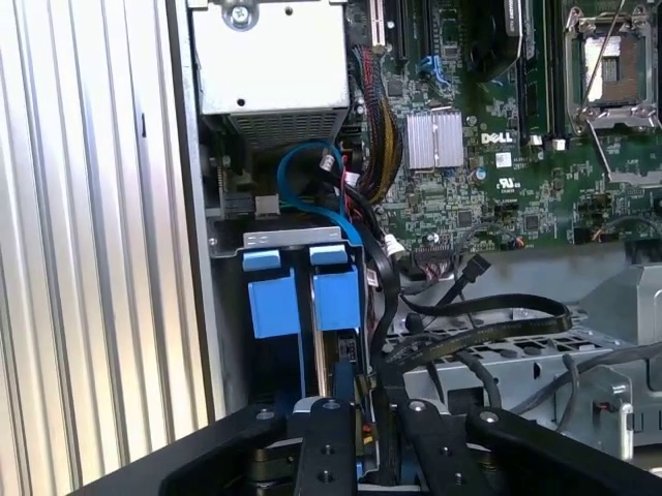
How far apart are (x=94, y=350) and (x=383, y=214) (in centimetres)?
25.8

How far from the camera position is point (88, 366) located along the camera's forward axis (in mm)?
330

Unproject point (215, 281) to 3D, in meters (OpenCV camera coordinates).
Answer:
(-0.050, 0.012, 0.175)

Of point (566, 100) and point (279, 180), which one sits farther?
point (566, 100)

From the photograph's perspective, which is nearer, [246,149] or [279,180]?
[246,149]

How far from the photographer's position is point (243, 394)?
25.9cm

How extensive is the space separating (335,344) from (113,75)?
0.283 metres

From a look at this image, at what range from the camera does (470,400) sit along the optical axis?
261 mm

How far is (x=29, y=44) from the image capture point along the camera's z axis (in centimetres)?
31.2

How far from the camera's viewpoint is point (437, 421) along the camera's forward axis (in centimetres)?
10.6

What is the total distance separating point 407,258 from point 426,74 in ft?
0.475

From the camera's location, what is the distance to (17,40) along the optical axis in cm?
31.1

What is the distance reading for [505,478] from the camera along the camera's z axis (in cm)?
10.2

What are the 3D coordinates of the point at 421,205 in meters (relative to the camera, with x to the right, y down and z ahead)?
(0.071, -0.038, 0.325)

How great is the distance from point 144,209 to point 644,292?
0.366 metres

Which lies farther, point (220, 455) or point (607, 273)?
point (607, 273)

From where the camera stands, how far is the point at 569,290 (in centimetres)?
35.7

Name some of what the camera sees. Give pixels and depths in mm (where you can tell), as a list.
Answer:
- dark cable (382, 342)
- disk (336, 300): 187 mm
